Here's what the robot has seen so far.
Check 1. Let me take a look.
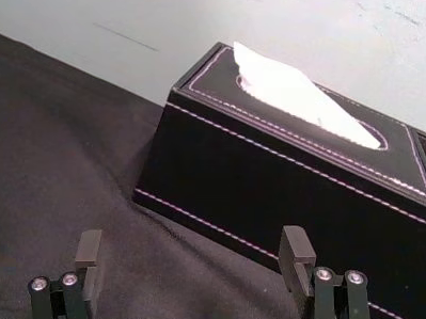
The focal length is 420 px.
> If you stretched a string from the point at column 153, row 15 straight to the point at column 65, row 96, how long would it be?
It's about 32.7 cm.
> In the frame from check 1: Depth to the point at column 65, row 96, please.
That's 38.4 cm.
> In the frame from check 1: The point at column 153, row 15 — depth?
Roughly 66.0 cm.
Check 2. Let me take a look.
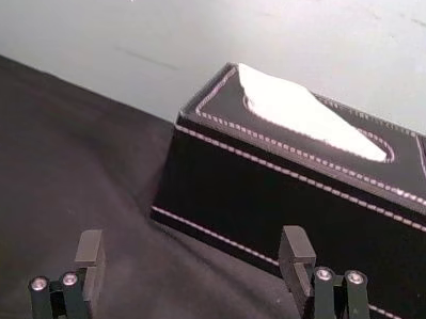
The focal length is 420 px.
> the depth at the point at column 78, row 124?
About 40.4 cm.
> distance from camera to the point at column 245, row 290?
The camera is 29.4 cm from the point at column 245, row 290.
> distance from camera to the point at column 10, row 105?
Depth: 39.7 cm.
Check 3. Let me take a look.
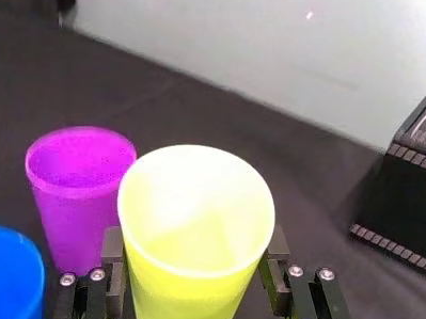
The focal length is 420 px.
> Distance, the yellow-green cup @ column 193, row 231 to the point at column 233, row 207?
Roughly 2.7 cm.
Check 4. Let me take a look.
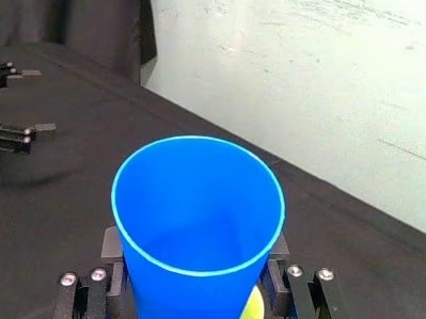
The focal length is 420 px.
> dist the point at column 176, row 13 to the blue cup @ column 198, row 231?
Roughly 86.5 cm.
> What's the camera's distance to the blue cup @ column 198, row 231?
The blue cup @ column 198, row 231 sits about 20.0 cm away.
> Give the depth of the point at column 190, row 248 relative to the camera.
20.8 cm or so.
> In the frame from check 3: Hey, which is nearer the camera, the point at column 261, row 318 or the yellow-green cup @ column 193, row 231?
The yellow-green cup @ column 193, row 231, it seems.
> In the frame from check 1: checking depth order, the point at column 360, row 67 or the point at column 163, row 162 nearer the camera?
The point at column 163, row 162 is nearer the lens.
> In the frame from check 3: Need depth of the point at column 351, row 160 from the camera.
Somewhere near 43.3 cm.
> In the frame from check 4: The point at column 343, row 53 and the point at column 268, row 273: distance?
roughly 64.2 cm
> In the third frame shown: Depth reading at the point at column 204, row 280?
Looks like 14.6 cm.
